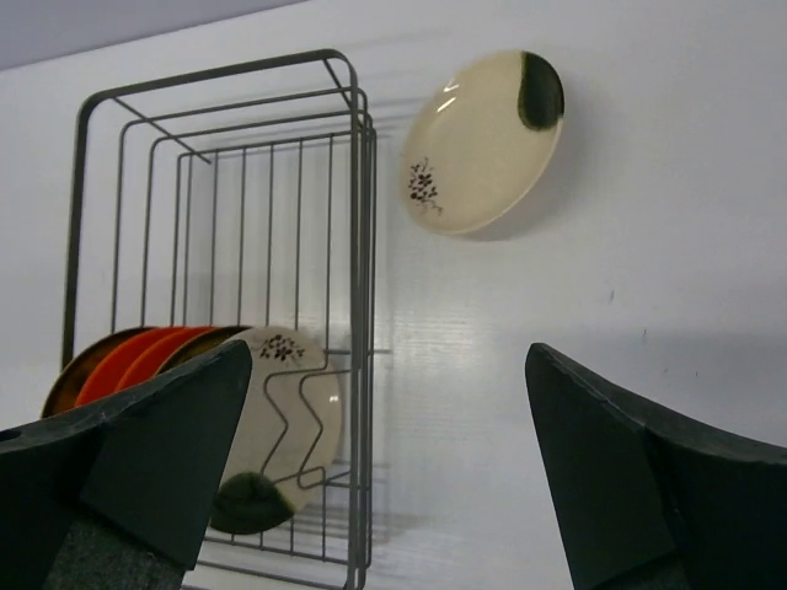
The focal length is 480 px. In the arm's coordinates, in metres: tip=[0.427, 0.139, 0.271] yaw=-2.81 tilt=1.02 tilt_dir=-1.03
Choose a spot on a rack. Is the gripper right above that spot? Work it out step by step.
Rack: pixel (236, 169)
Spot straight below the gripper: (500, 350)
Error right in the image: about -0.253 m
Error up in the image: about 0.178 m
Image right, in the arm's axes = (cos(yaw), sin(yaw)) = (cos(-2.81), sin(-2.81)) = (-0.946, -0.326)
Image up, in the arm's axes = (-sin(yaw), cos(yaw)) = (0.326, -0.946)
Move = error right * image right + error up * image up = -0.253 * (-0.946, -0.326) + 0.178 * (0.326, -0.946) = (0.297, -0.086) m
New position = tip + move = (0.427, 0.139) + (0.297, -0.086) = (0.724, 0.053) m
Distance to move = sqrt(0.297^2 + (-0.086)^2) = 0.309 m
Lined up (within 0.02 m)? 0.309 >= 0.02, so no
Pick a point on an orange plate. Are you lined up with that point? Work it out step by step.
Orange plate: pixel (143, 369)
Spot straight below the gripper: (500, 350)
Error right in the image: about -0.227 m
Error up in the image: about -0.014 m
Image right, in the arm's axes = (cos(yaw), sin(yaw)) = (cos(-2.81), sin(-2.81)) = (-0.946, -0.326)
Image up, in the arm's axes = (-sin(yaw), cos(yaw)) = (0.326, -0.946)
Move = error right * image right + error up * image up = -0.227 * (-0.946, -0.326) + (-0.014) * (0.326, -0.946) = (0.210, 0.087) m
New position = tip + move = (0.427, 0.139) + (0.210, 0.087) = (0.637, 0.226) m
Distance to move = sqrt(0.210^2 + 0.087^2) = 0.227 m
Lined up (within 0.02 m)? 0.227 >= 0.02, so no
